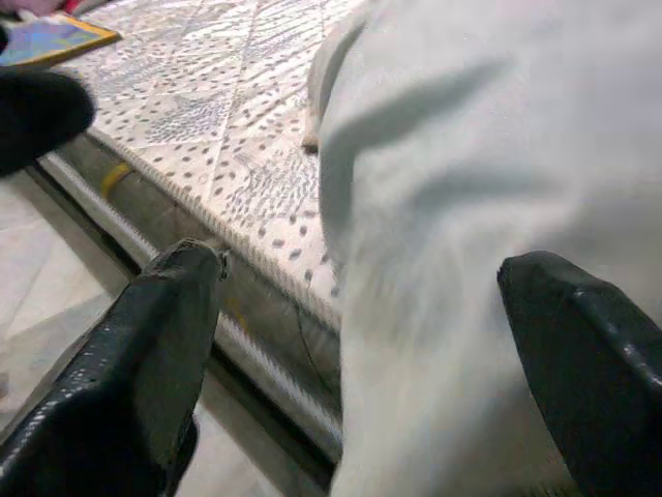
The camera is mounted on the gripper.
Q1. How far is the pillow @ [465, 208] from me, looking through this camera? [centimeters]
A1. Around 11.4 centimeters.

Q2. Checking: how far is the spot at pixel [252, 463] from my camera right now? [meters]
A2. Close to 0.612 meters.

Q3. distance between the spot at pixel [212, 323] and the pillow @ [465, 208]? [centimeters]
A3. My estimate is 7.1 centimeters.

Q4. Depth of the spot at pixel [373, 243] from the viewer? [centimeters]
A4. Somewhere near 14.8 centimeters.

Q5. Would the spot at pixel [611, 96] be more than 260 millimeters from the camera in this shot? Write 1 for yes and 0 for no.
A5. 0

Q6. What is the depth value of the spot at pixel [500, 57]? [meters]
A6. Roughly 0.129 meters from the viewpoint.

